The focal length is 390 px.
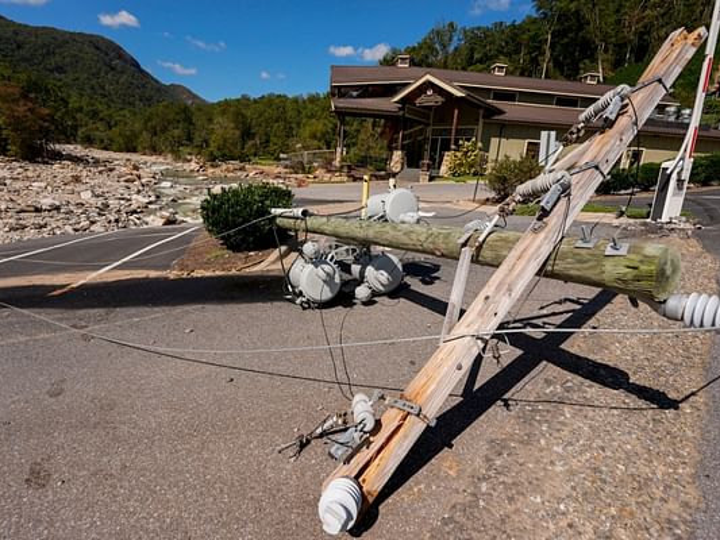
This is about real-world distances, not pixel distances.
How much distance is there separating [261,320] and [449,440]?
3.70 metres

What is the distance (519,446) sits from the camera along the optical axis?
373cm

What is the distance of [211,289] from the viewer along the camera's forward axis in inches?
311

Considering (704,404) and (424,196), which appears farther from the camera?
(424,196)

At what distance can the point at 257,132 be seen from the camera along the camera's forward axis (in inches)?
2178

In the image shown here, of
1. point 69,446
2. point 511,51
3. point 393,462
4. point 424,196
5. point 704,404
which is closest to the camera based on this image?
point 393,462

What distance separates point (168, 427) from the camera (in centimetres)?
385

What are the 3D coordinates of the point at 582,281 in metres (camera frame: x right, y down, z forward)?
(2.01, 0.10, 3.72)

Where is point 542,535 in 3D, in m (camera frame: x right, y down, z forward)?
(1.27, 1.87, 2.87)

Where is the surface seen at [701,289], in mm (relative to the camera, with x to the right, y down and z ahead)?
(5989, 344, 7361)

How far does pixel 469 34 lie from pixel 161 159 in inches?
2291

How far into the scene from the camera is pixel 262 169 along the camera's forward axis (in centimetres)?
3595

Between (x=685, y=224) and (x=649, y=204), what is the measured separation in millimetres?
5556

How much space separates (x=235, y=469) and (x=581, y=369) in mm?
4160

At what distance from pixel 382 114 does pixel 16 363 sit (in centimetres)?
2892

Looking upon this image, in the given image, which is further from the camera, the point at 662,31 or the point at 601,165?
the point at 662,31

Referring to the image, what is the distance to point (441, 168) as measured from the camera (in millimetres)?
29605

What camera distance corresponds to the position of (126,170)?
37808mm

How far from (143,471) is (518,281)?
11.9 ft

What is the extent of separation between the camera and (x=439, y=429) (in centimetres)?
394

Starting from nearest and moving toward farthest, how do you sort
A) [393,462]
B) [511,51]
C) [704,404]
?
[393,462] < [704,404] < [511,51]

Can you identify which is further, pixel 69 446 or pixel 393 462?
pixel 69 446

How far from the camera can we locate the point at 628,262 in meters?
3.39
